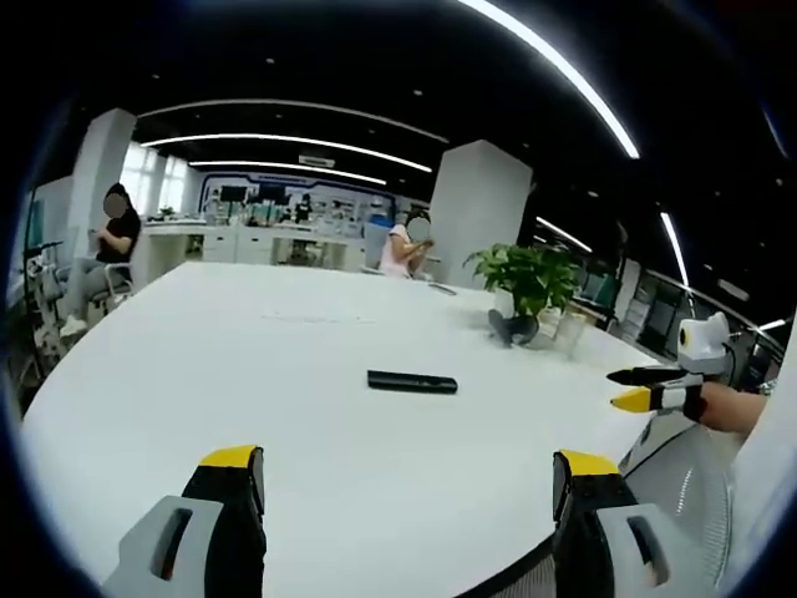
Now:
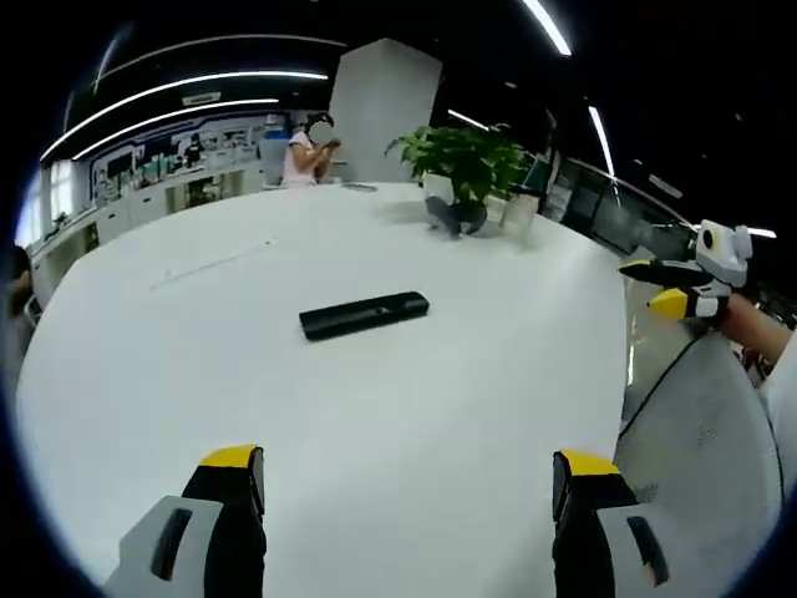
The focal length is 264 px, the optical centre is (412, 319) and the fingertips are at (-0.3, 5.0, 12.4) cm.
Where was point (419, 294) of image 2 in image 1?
[454, 380]
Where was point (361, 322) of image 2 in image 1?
[408, 386]
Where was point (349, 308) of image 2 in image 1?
[403, 376]
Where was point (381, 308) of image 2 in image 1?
[424, 382]
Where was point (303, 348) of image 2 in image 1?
[362, 391]
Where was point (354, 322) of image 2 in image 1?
[402, 385]
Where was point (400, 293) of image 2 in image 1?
[441, 376]
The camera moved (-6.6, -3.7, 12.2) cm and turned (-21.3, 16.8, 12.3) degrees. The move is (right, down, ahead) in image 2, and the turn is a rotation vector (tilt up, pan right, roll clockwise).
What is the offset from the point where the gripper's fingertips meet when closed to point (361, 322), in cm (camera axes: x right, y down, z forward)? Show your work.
Match in image 1: (408, 386)
Lens distortion: small
Corrected for the turn = (408, 386) rotated by (21.3, -16.8, -12.3) degrees = (333, 295)
Parallax in x = 333 - 361 = -28 px
Pixels from centre = 333 - 412 = -79 px
Depth = (focal length * move right - pixels from centre * move ahead) / parallax = (264 * (-6.6) - (-79) * 12.2) / (-28) = (-1742.4 - (-963.8)) / (-28) = -778.6 / (-28) = 27.8 cm
Right of the camera = (x - centre x) * depth / focal length = (361 - 412) * 27.8 / 264 = -5.4 cm
Down from the camera = (y - centre y) * depth / focal length = (322 - 319) * 27.8 / 264 = 0.3 cm
From the fingertips = (right, down, depth) - fingertips = (-5.4, 0.3, 27.8) - (-0.3, 5.0, 12.4) = (-5.1, -4.7, 15.4) cm
Between the fingers? no
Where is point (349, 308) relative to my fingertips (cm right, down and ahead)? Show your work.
Match in image 1: (403, 376)
Lens distortion: small
Corrected for the turn = (403, 376) rotated by (21.3, -16.8, -12.3) degrees = (325, 286)
Parallax in x = 325 - 349 = -24 px
Pixels from centre = 325 - 412 = -87 px
Depth = (focal length * move right - pixels from centre * move ahead) / parallax = (264 * (-6.6) - (-87) * 12.2) / (-24) = (-1742.4 - (-1061.4)) / (-24) = -681 / (-24) = 28.4 cm
Right of the camera = (x - centre x) * depth / focal length = (349 - 412) * 28.4 / 264 = -6.8 cm
Down from the camera = (y - centre y) * depth / focal length = (308 - 319) * 28.4 / 264 = -1.2 cm
From the fingertips = (right, down, depth) - fingertips = (-6.8, -1.2, 28.4) - (-0.3, 5.0, 12.4) = (-6.5, -6.2, 16.0) cm
Between the fingers? no
